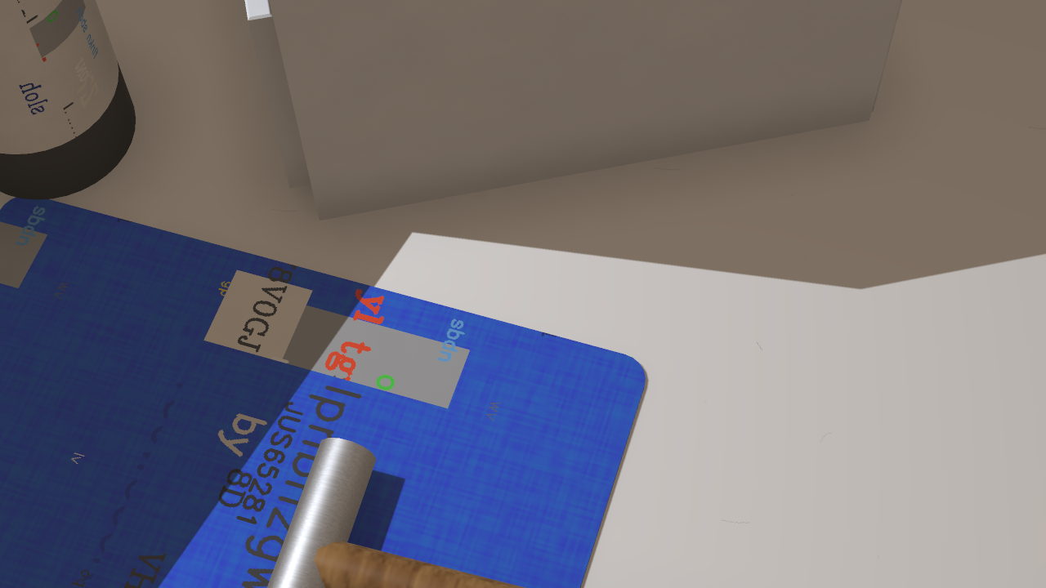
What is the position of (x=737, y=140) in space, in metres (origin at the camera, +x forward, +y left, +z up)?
(0.867, -0.110, 0.079)

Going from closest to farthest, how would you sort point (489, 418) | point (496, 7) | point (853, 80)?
point (496, 7) < point (489, 418) < point (853, 80)

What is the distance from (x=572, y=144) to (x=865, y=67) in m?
0.149

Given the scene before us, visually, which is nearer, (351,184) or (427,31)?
(427,31)

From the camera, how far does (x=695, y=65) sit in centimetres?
80.5

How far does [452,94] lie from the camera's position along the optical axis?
2.579 feet

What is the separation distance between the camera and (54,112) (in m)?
0.807

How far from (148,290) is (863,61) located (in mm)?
368

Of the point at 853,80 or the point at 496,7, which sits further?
the point at 853,80

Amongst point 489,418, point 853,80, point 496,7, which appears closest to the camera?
point 496,7

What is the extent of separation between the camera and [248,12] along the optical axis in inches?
29.02

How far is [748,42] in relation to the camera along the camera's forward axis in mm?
799

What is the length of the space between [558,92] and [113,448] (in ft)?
0.875

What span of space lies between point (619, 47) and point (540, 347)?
14.7 cm

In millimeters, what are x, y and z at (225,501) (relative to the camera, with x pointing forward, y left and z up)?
(773, 136, -95)

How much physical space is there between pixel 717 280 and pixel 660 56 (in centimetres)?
11.5

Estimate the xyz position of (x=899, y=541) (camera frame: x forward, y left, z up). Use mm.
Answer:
(759, -169, -111)

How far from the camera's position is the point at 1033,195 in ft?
2.791

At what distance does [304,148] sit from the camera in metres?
0.798

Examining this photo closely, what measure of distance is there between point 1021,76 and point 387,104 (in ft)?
1.122

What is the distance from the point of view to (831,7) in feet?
2.587

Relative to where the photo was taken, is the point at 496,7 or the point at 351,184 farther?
the point at 351,184

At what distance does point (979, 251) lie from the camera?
0.835 m
